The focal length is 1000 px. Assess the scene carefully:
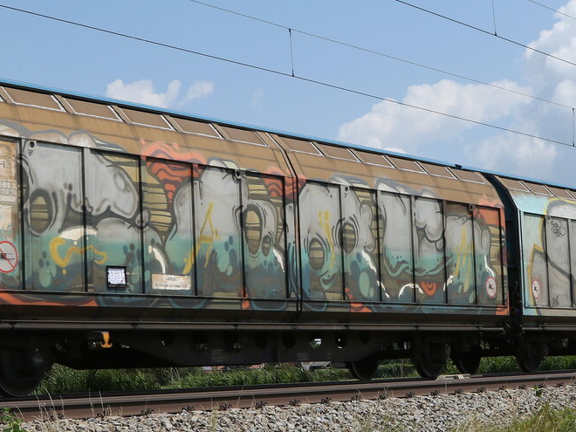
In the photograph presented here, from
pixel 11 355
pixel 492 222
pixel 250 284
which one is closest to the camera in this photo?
pixel 11 355

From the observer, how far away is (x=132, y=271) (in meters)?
12.5

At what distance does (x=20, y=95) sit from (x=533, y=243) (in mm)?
11319

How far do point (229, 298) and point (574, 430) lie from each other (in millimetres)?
4842

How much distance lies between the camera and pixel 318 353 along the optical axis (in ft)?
50.8

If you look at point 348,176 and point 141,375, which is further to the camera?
point 141,375

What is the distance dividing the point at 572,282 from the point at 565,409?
27.7ft

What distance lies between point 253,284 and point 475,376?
5948 millimetres

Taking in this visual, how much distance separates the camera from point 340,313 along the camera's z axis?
15.5 m

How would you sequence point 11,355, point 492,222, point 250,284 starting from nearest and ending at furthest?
1. point 11,355
2. point 250,284
3. point 492,222

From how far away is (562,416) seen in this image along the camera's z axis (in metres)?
12.0

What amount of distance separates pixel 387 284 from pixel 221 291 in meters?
3.70

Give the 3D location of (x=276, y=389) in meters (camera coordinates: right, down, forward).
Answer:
(-0.16, 2.42, 13.99)

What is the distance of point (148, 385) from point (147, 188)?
373 inches

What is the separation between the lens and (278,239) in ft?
47.9

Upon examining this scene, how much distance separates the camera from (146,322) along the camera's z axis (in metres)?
12.8

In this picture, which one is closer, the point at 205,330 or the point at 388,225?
the point at 205,330

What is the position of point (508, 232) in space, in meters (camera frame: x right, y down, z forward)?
(4.34, 0.33, 19.56)

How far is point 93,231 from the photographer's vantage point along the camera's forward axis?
12.2m

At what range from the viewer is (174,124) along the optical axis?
13751mm

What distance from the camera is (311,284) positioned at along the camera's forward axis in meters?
15.0

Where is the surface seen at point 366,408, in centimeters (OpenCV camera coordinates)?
(96, 234, 1220)

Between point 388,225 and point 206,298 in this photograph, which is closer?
point 206,298
